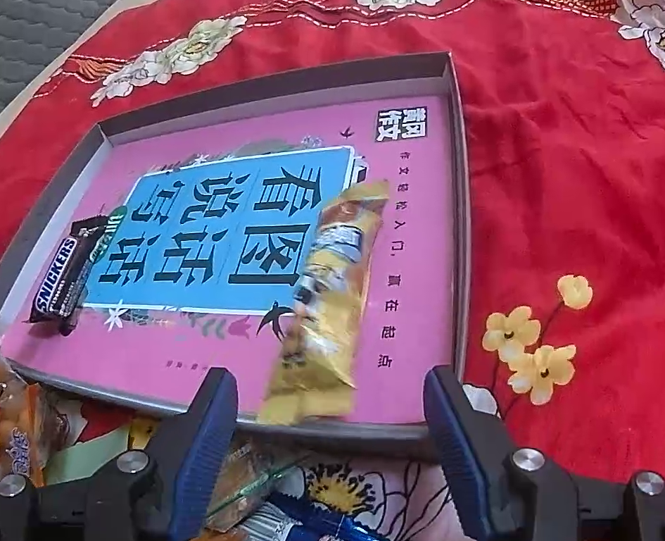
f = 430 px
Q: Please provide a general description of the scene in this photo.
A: A shallow box containing a pink and blue printed cover with Chinese characters rests on a red floral cloth, and two wrapped snacks lie inside it. Further colourful packets are partly visible below the box. The dark jaws of a gripper extend into view from the bottom edge.
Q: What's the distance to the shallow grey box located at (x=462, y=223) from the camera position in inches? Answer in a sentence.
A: From the look of it, the shallow grey box located at (x=462, y=223) is 6.5 in from the camera.
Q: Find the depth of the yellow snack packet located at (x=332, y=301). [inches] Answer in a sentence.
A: In camera coordinates, the yellow snack packet located at (x=332, y=301) has a depth of 6.1 in.
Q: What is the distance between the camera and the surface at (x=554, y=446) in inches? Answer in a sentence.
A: Along the camera's viewing axis, the surface at (x=554, y=446) is 5.0 in out.
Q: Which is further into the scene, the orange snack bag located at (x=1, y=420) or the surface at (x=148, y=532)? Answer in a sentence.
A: From the camera's viewpoint, the farther of the orange snack bag located at (x=1, y=420) and the surface at (x=148, y=532) is the orange snack bag located at (x=1, y=420).
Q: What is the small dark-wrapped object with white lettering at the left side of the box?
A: A Snickers bar
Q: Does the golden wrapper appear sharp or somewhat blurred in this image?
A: Somewhat blurred
